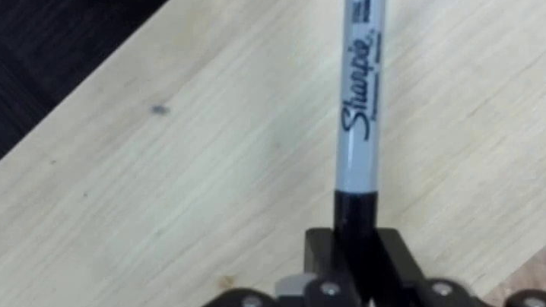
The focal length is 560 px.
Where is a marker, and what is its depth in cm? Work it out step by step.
Position in the image: (357, 164)
Edge pixels: (342, 85), (380, 87)
Size in the image = sqrt((380 - 342)^2 + (87 - 85)^2) = 38 px
Actual size: about 1.1 cm
Distance = focal length * actual size / size in the image = 560 * 1.1 / 38 = 16.2 cm
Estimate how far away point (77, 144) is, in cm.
19.7
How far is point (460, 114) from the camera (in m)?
0.194
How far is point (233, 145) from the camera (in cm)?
19.6
